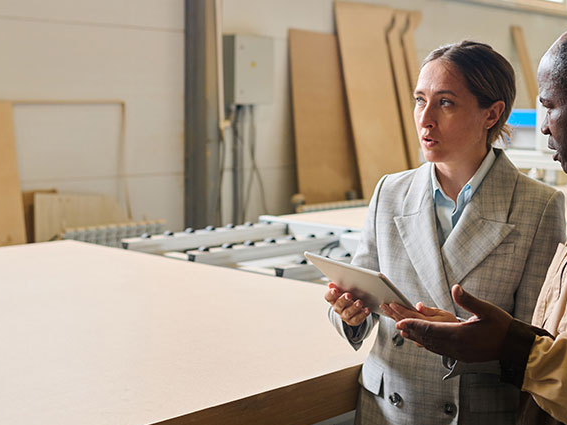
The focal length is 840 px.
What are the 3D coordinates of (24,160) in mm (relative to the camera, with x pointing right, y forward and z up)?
(-1438, 4713, 289)

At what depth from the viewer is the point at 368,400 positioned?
1608 mm

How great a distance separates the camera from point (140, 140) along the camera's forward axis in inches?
208

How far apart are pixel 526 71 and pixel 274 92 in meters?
3.42

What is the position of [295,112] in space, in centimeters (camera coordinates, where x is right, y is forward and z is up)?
(9, 604, 72)

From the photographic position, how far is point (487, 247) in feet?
4.87

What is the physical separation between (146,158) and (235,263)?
2418mm

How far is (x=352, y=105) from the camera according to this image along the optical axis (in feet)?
20.8

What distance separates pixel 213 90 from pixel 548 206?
3.99 metres

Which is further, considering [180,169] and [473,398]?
[180,169]

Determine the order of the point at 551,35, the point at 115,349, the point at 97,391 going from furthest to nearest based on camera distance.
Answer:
the point at 551,35 → the point at 115,349 → the point at 97,391

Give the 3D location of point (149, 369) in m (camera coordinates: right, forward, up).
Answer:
(-0.25, 1.59, -0.30)

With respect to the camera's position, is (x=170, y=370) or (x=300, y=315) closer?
(x=170, y=370)

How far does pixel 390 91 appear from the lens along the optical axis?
664 centimetres

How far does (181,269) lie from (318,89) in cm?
376

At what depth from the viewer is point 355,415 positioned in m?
1.67

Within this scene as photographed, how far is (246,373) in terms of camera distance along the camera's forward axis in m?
1.56

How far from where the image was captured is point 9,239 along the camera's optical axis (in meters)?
4.58

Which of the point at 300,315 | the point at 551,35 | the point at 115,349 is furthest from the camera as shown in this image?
the point at 551,35

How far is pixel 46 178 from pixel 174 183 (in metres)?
0.92

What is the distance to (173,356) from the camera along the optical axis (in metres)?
1.68

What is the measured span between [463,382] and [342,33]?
5.12 m

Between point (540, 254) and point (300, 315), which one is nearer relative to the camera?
point (540, 254)
